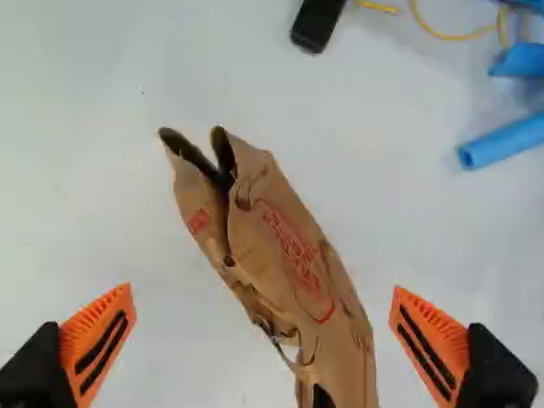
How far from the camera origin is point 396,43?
24.95 inches

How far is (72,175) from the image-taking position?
538 mm

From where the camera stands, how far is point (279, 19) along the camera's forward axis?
0.598 metres

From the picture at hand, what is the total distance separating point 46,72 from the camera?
534mm

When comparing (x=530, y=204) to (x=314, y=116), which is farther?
(x=530, y=204)

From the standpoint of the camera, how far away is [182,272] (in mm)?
566

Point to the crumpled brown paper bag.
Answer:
(292, 255)

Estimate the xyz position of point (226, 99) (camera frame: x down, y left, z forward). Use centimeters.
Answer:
(-18.6, 8.3, 58.2)

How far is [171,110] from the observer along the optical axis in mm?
566

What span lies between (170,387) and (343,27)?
2.437 feet

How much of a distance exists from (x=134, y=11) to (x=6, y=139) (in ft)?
1.001

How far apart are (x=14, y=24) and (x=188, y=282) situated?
1.706 feet

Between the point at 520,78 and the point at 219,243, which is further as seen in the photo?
the point at 520,78

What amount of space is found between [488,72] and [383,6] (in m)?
0.253

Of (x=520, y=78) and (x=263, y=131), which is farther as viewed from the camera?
(x=520, y=78)

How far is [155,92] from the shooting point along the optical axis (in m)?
0.562

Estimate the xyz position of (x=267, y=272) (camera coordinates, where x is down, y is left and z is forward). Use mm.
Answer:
(63, 4, 285)

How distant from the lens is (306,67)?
23.83 inches
